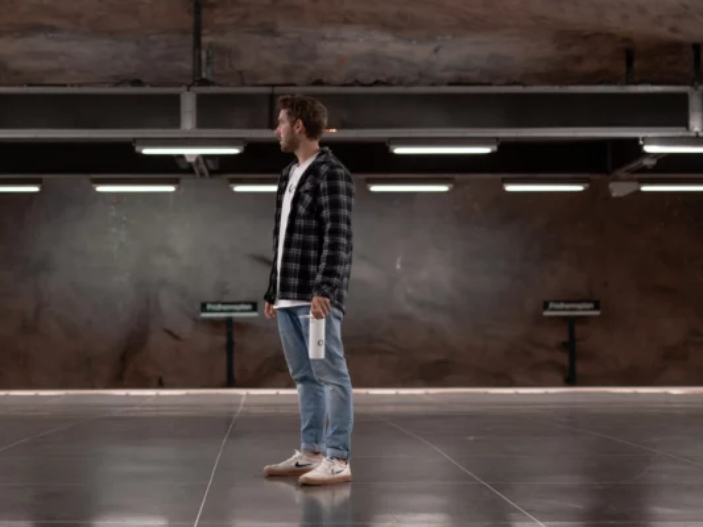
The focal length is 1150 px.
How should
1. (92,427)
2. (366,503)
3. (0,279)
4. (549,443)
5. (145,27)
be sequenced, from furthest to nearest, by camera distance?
1. (0,279)
2. (145,27)
3. (92,427)
4. (549,443)
5. (366,503)

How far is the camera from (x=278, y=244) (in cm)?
595

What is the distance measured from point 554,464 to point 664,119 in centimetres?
1053

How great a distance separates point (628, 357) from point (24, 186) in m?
12.7

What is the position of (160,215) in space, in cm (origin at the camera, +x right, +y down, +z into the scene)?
(-396, -100, 2375)

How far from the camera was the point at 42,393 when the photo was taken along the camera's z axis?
60.8ft

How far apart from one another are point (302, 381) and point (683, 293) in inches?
778

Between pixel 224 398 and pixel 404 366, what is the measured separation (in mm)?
8423

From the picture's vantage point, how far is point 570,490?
5367 millimetres

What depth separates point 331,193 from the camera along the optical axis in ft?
18.9

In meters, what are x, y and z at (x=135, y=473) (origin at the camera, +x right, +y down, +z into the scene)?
(-1.13, 1.10, 5.98)

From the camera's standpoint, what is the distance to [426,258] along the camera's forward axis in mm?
24038

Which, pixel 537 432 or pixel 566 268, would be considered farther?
pixel 566 268

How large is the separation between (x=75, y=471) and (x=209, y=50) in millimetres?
10077

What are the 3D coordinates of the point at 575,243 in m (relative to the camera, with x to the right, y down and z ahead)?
(4.68, -0.43, 24.27)

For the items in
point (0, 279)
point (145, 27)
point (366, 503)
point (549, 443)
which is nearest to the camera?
point (366, 503)

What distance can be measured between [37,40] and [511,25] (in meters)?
6.17

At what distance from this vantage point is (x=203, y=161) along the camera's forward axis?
66.4ft

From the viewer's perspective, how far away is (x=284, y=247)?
584 centimetres

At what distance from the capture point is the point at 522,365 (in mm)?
24108

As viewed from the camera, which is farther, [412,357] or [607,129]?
[412,357]

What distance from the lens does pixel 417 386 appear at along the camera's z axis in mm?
23734

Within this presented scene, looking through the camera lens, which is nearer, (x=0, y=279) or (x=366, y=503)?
(x=366, y=503)
